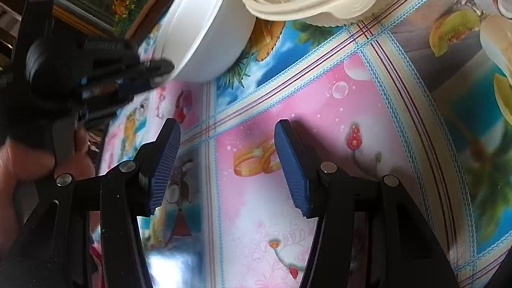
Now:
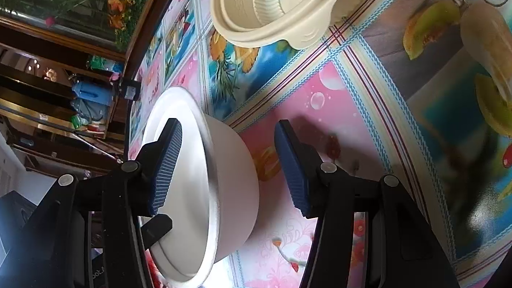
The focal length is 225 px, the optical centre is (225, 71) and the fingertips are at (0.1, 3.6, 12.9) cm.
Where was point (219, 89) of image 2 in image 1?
[226, 76]
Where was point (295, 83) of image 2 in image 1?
[316, 72]
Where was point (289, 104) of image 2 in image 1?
[308, 93]
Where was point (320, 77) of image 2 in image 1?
[345, 67]
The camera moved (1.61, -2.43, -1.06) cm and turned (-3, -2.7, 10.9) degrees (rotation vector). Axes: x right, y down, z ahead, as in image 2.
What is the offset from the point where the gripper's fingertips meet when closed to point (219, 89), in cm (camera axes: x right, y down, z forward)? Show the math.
In image 1: (226, 76)
Lens distortion: small
With the camera's turn undone = (226, 76) rotated by (3, 2.7, -10.9) degrees = (236, 63)
Parallax in y = 63 - 89 = -26 px
Pixels from centre = 63 - 71 = -8 px
Depth = (focal length · move down - pixels from centre · move ahead) / parallax = (225 · (-2.43) - (-8) · (-1.06)) / (-26) = (-546.75 - 8.48) / (-26) = -555.23 / (-26) = 21.4 cm
Right of the camera = (x - centre x) · depth / focal length = (219 - 225) · 21.4 / 225 = -0.6 cm
Down from the camera = (y - centre y) · depth / focal length = (89 - 71) · 21.4 / 225 = 1.7 cm
Offset = (right, down, depth) - fingertips = (-0.6, 1.7, 21.4) - (0.1, 3.6, 12.9) = (-0.7, -1.9, 8.5) cm
If I closed now, would that point be between the fingertips? no
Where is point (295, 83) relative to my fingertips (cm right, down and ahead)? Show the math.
In image 1: (316, 72)
Lens distortion: small
With the camera's turn undone = (316, 72) rotated by (3, 2.7, -10.9) degrees = (326, 42)
Parallax in y = 42 - 83 = -41 px
Pixels from centre = 42 - 71 = -29 px
Depth = (focal length · move down - pixels from centre · move ahead) / parallax = (225 · (-2.43) - (-29) · (-1.06)) / (-41) = (-546.75 - 30.74) / (-41) = -577.49 / (-41) = 14.1 cm
Right of the camera = (x - centre x) · depth / focal length = (295 - 225) · 14.1 / 225 = 4.4 cm
Down from the camera = (y - centre y) · depth / focal length = (83 - 71) · 14.1 / 225 = 0.8 cm
Offset = (right, down, depth) - fingertips = (4.4, 0.8, 14.1) - (0.1, 3.6, 12.9) = (4.3, -2.8, 1.2) cm
If I closed now, would that point be between the fingertips? no
